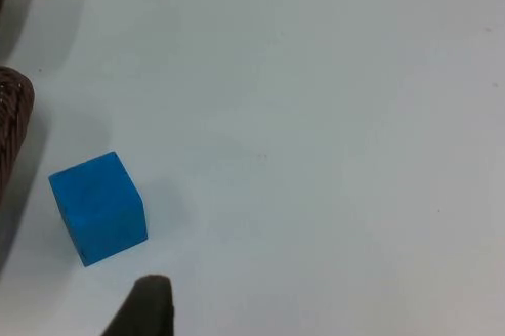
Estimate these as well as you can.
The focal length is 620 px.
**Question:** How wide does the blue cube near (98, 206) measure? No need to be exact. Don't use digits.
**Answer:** Five centimetres.

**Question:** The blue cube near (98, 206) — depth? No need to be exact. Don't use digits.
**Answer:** Forty-one centimetres.

